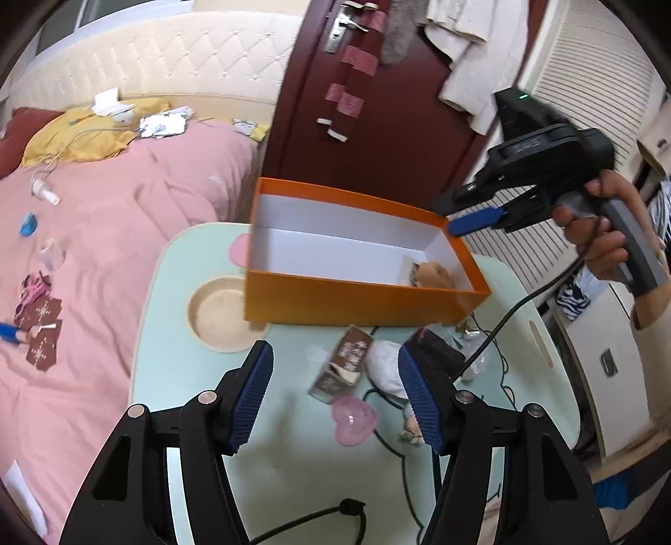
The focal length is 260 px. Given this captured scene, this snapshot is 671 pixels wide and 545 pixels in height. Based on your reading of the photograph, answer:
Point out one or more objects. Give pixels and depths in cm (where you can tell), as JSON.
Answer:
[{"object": "brown carton", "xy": [343, 364], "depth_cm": 15.4}, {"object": "pink bed", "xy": [84, 250]}, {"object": "orange box", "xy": [361, 297], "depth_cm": 20.1}, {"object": "pale green table", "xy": [180, 359], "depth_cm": 17.2}, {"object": "pink heart", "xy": [354, 424], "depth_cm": 17.5}, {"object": "black cable", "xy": [388, 446]}]

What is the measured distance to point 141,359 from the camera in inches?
6.21

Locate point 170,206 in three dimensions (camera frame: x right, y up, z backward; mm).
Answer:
(-291, 134, -380)

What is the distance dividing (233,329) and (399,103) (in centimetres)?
89.0

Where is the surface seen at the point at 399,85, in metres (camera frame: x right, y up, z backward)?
(0.224, 0.666, -0.669)

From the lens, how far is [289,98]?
691 mm

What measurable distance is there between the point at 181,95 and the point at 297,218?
0.834 metres

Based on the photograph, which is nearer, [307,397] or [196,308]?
[307,397]

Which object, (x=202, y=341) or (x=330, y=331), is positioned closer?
(x=202, y=341)

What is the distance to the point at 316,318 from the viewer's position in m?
0.219

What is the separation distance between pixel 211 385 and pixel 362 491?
0.139 meters

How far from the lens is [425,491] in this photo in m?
0.150

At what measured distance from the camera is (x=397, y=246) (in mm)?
337

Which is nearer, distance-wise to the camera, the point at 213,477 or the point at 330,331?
the point at 213,477

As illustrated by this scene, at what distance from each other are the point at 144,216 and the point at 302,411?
39.5 centimetres

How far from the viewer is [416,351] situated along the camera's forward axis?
100 mm

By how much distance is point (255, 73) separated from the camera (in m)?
0.613

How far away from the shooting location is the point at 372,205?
0.281 m
